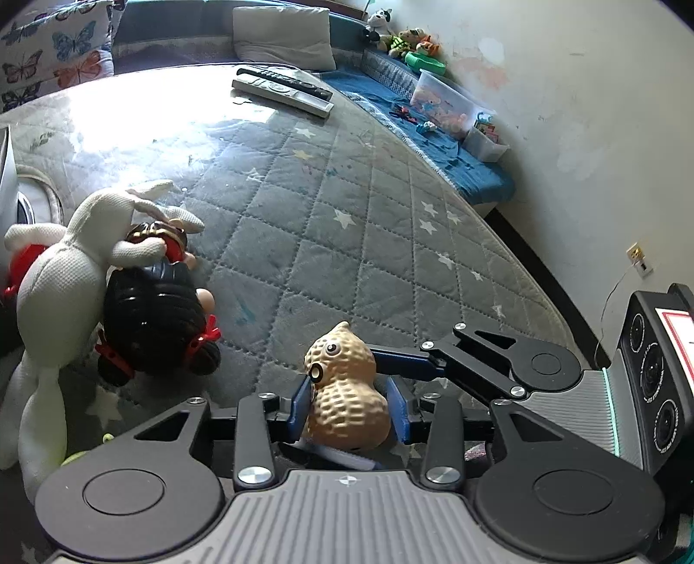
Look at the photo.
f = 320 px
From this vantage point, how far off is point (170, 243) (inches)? I'd estimate 6.2 in.
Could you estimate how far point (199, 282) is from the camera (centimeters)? That's 20.2 cm.
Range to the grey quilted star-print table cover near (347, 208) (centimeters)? The camera is 30.7 cm from the grey quilted star-print table cover near (347, 208).
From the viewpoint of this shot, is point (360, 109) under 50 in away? yes
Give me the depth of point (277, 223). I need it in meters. Estimated at 0.259 m.
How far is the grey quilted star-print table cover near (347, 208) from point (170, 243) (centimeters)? Straight line: 18.9 cm.
